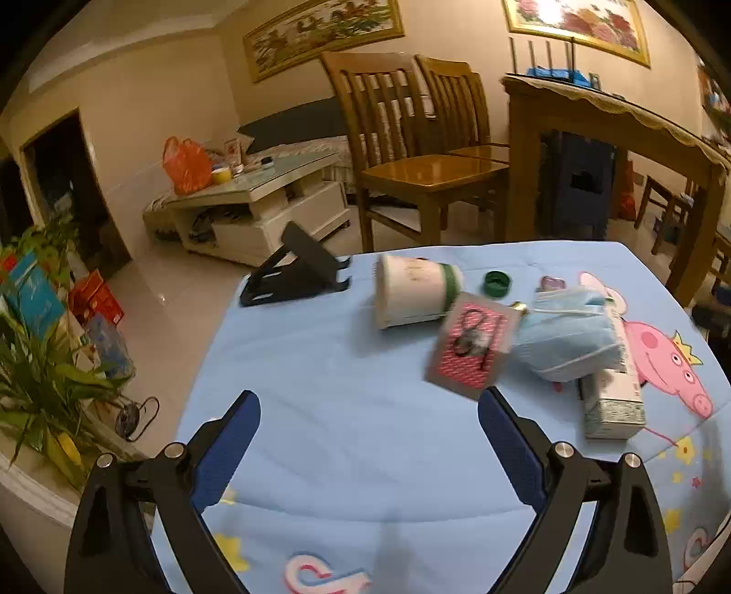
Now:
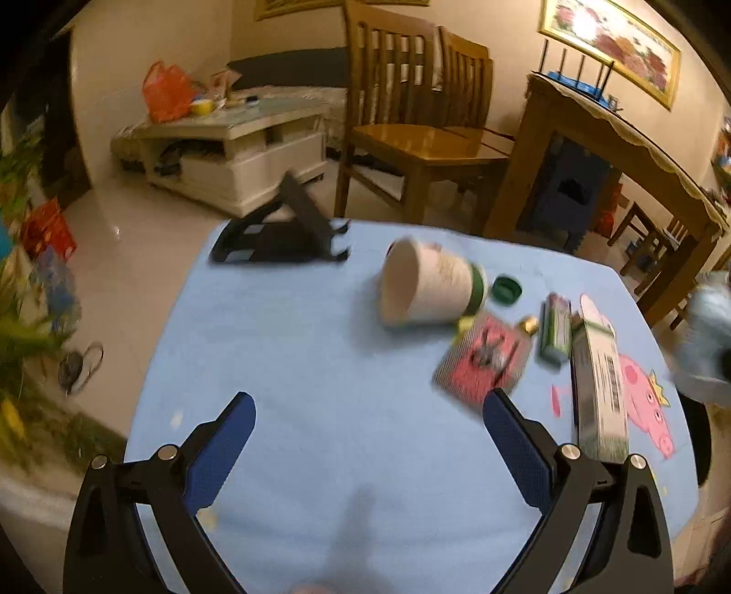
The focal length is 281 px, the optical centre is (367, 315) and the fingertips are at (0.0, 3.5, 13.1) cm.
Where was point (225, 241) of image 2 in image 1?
[251, 288]
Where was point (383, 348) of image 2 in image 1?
[380, 350]
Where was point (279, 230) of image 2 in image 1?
[293, 272]
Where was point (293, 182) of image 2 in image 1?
[297, 231]
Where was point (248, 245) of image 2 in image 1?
[268, 288]
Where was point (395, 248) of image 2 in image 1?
[376, 267]
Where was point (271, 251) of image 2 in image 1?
[288, 289]
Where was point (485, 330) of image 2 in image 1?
[463, 318]
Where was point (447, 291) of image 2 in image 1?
[420, 291]
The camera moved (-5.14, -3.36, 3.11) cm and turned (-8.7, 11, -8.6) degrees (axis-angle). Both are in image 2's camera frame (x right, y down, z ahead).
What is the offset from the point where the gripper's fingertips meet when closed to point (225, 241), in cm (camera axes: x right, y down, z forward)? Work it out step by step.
In image 1: (251, 288)
Lens distortion: too large to triangulate
Depth ≈ 26.6 cm
Right of the camera ≈ -15.2 cm
Down from the camera ≈ -7.8 cm
Offset = (right, down, depth) - fingertips = (-15.2, -7.8, 26.6) - (0.0, 3.5, 13.1) = (-15.2, -11.3, 13.5) cm
Between the fingers? no
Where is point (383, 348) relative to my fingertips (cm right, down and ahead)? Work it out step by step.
In image 1: (380, 350)
Lens distortion: small
Without the rotation = (380, 350) rotated by (8.7, -11, 8.6) degrees = (324, 305)
Parallax in x = 324 - 383 = -59 px
Pixels from centre = 324 - 367 = -43 px
Depth = (focal length * move right - pixels from centre * move ahead) / parallax = (281 * (-5.14) - (-43) * 3.11) / (-59) = (-1444.34 - (-133.73)) / (-59) = -1310.61 / (-59) = 22.2 cm
Right of the camera = (x - centre x) * depth / focal length = (383 - 367) * 22.2 / 281 = 1.3 cm
Down from the camera = (y - centre y) * depth / focal length = (348 - 315) * 22.2 / 281 = 2.6 cm
Offset = (right, down, depth) - fingertips = (1.3, 2.6, 22.2) - (0.0, 3.5, 13.1) = (1.3, -0.9, 9.1) cm
Between the fingers? no
